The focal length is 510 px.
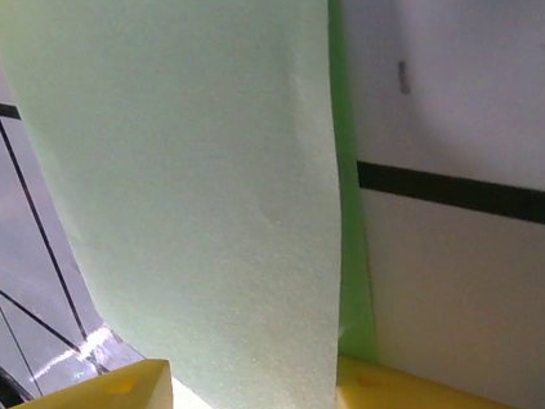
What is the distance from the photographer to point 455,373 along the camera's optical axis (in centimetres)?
7.6

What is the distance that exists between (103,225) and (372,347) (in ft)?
0.245

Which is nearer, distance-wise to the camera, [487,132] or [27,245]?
[487,132]

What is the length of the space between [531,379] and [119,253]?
0.310ft

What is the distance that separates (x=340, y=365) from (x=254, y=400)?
39 millimetres

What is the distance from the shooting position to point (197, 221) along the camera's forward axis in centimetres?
9.8

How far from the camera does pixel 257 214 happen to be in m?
0.086

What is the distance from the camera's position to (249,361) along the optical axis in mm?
109

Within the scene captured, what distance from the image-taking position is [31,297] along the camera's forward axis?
0.675 feet

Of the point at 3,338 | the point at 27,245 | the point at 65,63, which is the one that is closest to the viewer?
the point at 65,63

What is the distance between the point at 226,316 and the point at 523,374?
2.25 inches

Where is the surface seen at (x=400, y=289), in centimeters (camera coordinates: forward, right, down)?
(7.5, 1.8, 1.2)

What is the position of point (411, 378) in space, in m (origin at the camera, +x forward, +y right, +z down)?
(0.080, 0.021, 0.027)

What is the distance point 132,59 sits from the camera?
0.293ft

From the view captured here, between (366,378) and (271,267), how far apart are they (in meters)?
0.024

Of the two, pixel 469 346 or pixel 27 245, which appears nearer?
pixel 469 346

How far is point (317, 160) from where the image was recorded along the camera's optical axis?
0.073 metres

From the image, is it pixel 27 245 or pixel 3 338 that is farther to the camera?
pixel 3 338

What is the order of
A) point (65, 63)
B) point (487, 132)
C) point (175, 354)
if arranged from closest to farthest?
point (487, 132)
point (65, 63)
point (175, 354)

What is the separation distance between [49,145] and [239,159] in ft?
0.223

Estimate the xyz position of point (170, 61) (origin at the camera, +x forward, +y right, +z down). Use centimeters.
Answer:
(8.3, -1.7, -2.4)

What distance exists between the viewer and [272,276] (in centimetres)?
9.1

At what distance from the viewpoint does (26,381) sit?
11.76 inches
